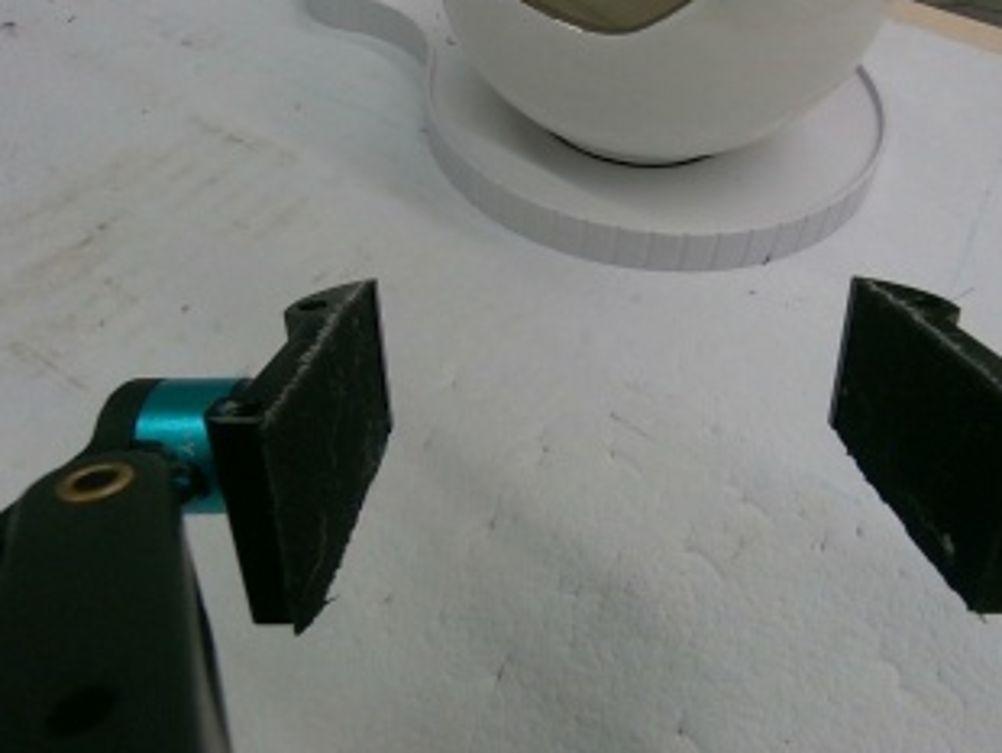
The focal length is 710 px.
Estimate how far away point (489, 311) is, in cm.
20.4
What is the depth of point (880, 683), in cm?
14.6
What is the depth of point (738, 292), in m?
0.213
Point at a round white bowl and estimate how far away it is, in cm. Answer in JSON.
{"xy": [657, 95], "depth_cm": 18.0}
